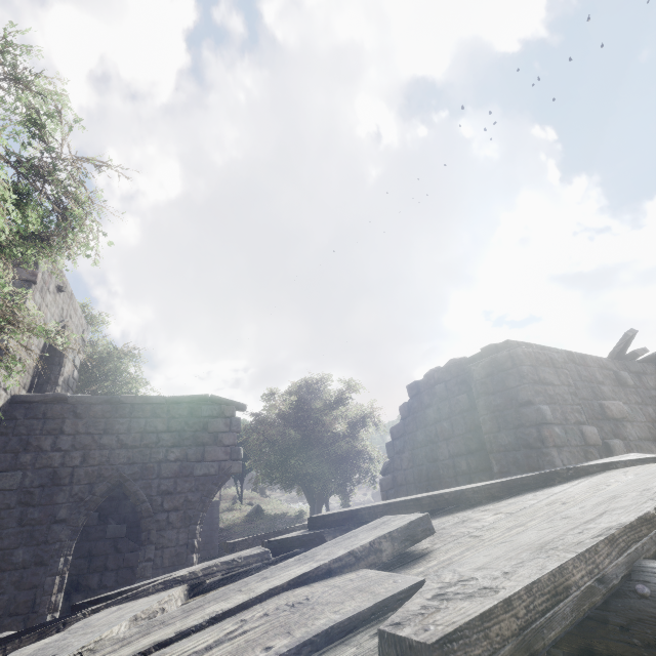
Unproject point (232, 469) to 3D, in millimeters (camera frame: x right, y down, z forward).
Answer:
(-2869, 4250, 9820)

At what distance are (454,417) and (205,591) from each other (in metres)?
6.69

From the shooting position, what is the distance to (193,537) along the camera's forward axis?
28.6 ft

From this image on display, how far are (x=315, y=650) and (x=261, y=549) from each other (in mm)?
2139

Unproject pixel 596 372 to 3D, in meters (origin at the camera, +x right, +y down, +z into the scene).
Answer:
(6.29, 1.05, 7.69)

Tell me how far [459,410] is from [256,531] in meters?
22.3

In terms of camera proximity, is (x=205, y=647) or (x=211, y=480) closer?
(x=205, y=647)

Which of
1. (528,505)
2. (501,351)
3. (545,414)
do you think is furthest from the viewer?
(501,351)

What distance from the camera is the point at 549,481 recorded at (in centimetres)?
289

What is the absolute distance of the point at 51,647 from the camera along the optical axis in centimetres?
148

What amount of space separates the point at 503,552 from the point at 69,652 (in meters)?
1.77

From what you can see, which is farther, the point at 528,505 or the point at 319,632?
the point at 528,505

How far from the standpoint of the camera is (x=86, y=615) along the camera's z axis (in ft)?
7.15

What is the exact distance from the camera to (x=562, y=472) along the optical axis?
2889mm

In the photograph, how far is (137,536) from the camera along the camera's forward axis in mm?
10766

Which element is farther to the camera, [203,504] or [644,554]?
[203,504]

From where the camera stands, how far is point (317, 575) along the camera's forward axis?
154 cm

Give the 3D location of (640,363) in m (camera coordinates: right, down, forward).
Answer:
(8.41, 0.95, 8.84)

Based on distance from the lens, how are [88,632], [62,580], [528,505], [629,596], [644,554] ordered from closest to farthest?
[629,596], [644,554], [88,632], [528,505], [62,580]

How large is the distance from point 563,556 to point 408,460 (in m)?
8.86

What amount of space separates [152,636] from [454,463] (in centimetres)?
763

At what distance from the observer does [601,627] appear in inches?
41.3

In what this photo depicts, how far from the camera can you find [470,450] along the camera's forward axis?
7324 millimetres
